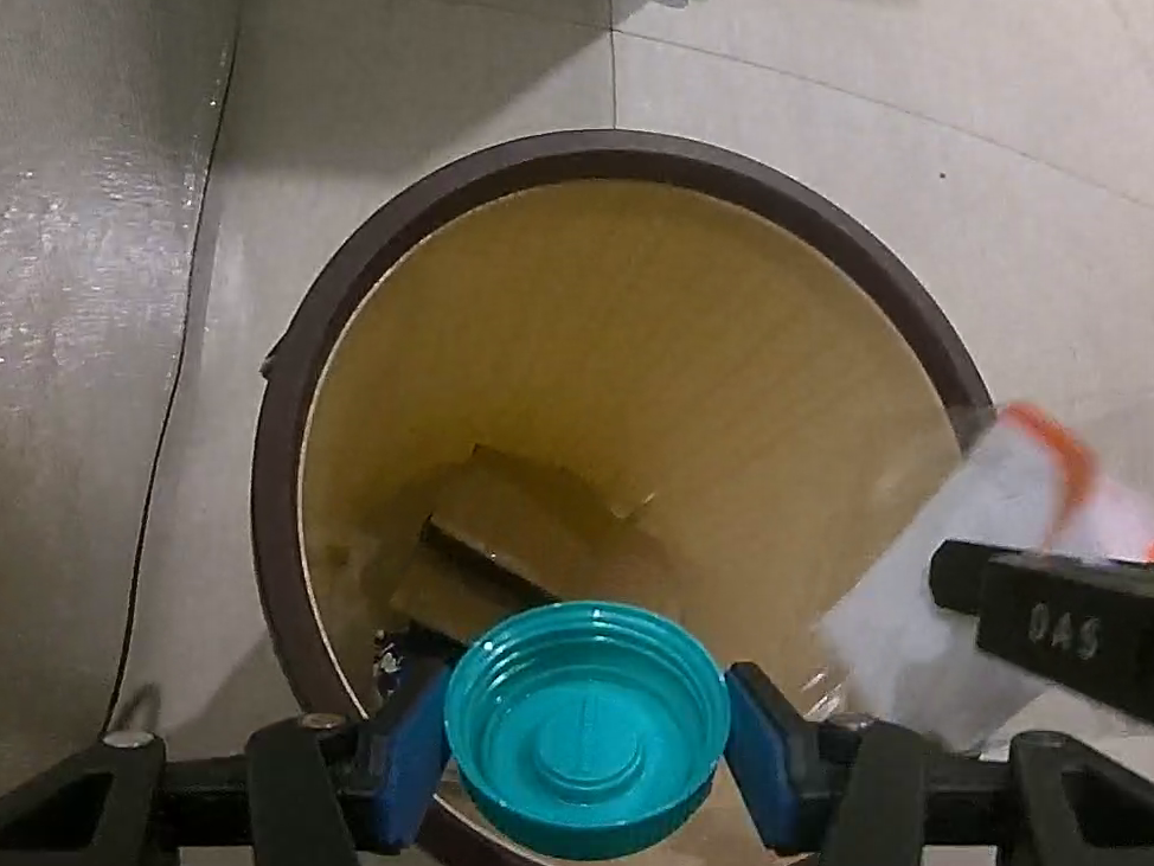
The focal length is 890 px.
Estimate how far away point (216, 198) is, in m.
0.504
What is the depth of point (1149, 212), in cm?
82.9
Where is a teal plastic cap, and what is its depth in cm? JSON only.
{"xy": [591, 727], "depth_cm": 13.4}
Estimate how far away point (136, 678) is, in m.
0.414
